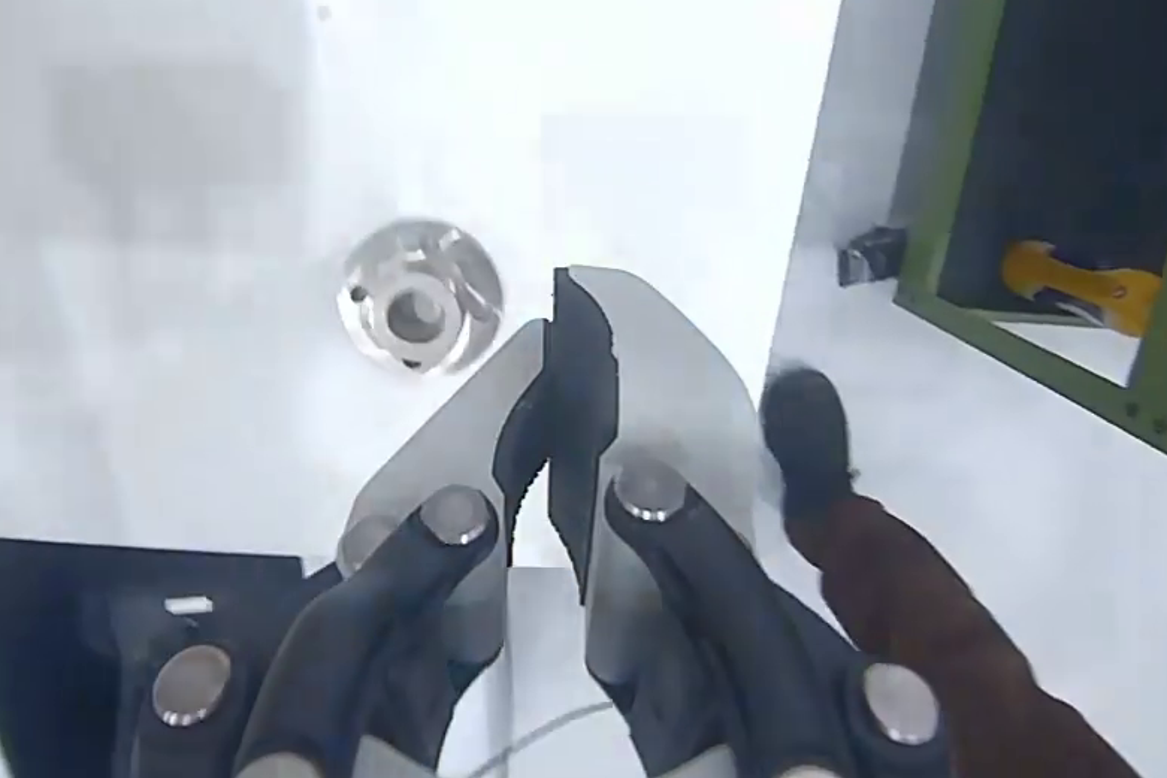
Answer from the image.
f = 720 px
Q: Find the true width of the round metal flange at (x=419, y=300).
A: about 2.2in
